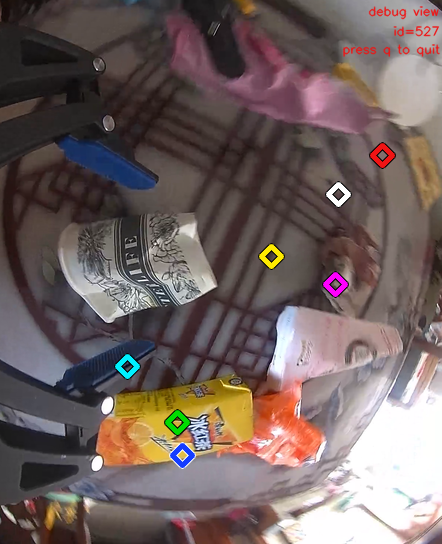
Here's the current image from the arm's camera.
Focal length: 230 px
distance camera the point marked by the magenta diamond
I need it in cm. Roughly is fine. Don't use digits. Sixteen centimetres
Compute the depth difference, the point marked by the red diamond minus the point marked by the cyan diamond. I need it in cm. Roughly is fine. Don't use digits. Seventeen centimetres
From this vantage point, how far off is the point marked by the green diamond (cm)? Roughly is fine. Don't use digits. Thirteen centimetres
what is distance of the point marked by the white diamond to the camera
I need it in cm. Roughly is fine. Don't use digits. Twenty-two centimetres
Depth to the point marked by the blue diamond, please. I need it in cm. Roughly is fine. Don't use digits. Thirteen centimetres
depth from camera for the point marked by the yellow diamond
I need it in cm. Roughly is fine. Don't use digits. Nineteen centimetres
